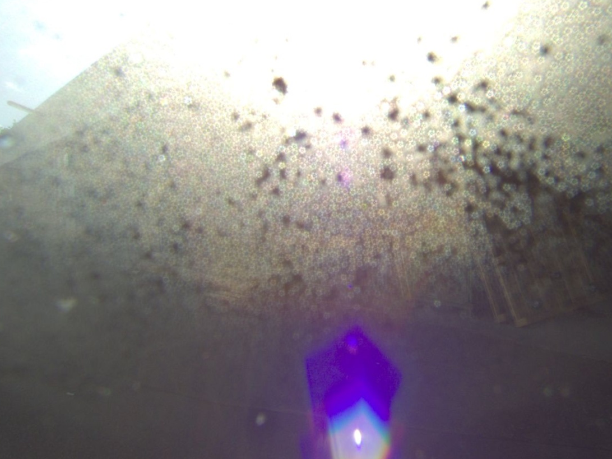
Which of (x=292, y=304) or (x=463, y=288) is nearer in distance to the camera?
(x=463, y=288)

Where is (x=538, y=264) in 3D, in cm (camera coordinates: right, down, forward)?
(279, 40, 643)

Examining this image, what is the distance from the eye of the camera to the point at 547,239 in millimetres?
6739

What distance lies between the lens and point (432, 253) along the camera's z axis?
7067 mm

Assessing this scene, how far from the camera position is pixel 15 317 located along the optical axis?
7359mm

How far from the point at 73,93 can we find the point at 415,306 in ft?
56.4

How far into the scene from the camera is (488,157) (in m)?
9.33

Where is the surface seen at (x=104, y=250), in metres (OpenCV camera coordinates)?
(-6.00, 0.60, 16.97)

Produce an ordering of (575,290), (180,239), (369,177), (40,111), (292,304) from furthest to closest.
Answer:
(40,111) > (180,239) > (369,177) > (292,304) > (575,290)

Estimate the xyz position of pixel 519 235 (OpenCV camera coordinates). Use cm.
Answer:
(254, 7, 639)

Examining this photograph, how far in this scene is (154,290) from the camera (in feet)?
30.5

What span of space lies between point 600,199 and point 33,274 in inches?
473

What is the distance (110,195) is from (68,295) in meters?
12.6

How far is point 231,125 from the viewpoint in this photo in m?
26.0

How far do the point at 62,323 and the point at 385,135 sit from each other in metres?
5.69

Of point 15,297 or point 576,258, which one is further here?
point 15,297

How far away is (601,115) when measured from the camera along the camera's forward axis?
60.2 ft

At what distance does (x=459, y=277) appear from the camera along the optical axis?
20.9 feet

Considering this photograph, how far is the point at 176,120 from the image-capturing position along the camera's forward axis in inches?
1028

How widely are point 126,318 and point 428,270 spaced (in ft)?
12.5

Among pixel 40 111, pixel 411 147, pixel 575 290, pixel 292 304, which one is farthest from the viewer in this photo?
pixel 40 111

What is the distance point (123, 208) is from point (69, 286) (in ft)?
40.9

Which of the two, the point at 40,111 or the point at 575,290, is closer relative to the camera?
the point at 575,290
